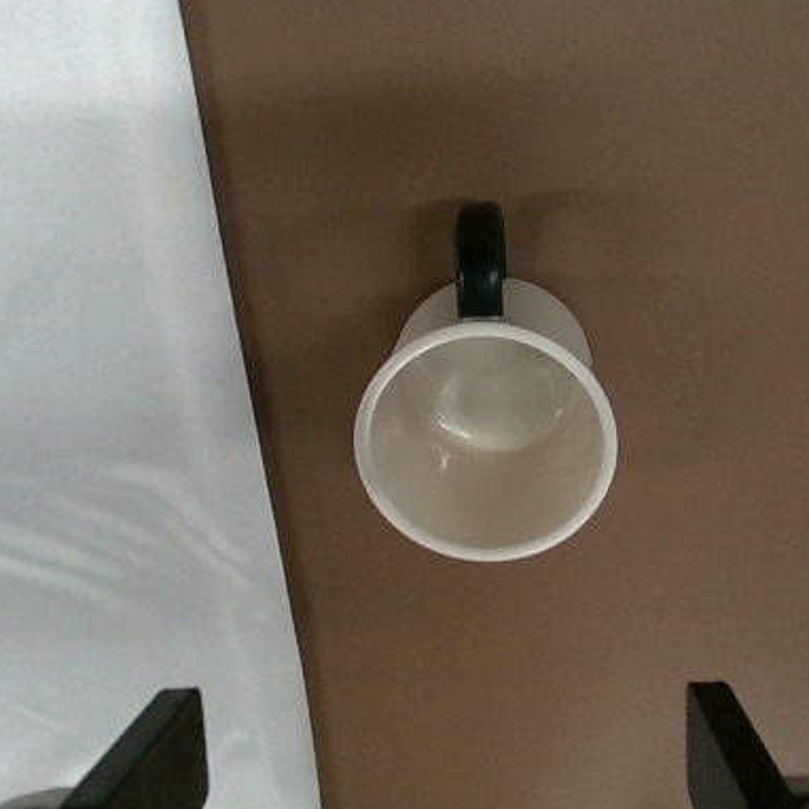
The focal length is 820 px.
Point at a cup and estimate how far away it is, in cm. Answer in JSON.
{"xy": [486, 422], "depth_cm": 38.8}
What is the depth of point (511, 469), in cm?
37.6
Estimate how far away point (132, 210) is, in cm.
35.6
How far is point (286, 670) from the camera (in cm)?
45.1
